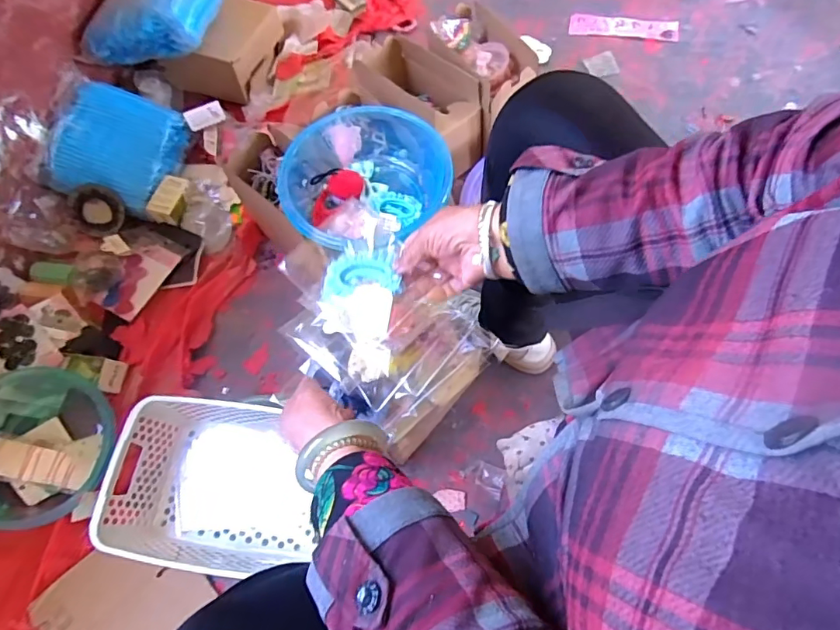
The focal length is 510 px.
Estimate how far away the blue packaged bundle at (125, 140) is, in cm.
94.9
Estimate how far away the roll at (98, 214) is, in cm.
91.0
